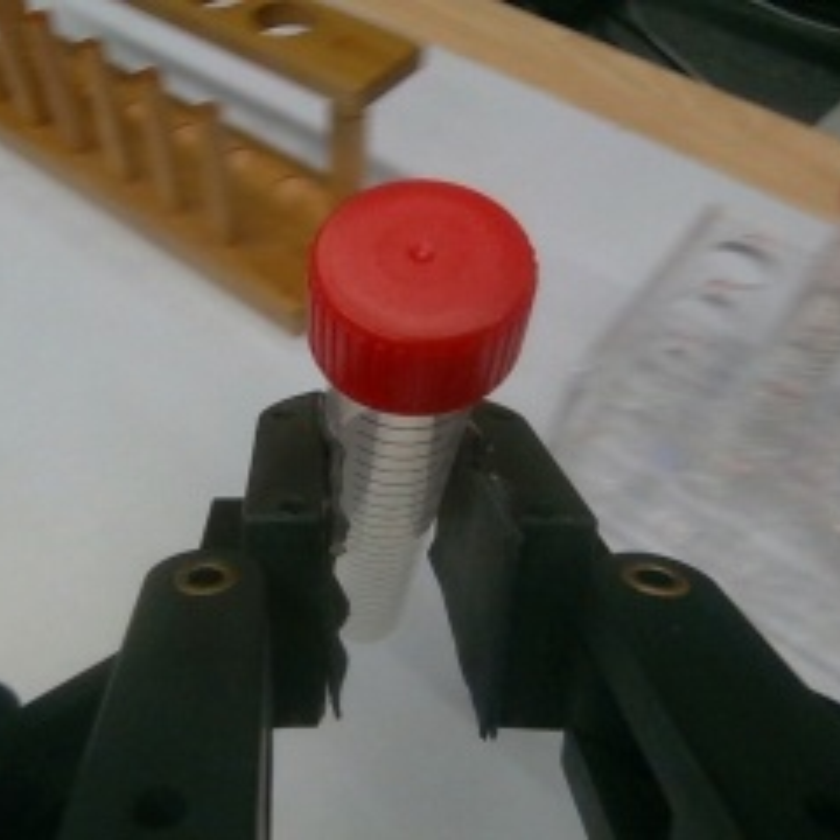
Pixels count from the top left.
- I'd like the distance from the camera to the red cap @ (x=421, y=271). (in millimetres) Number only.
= 60
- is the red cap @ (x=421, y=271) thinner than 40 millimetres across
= yes
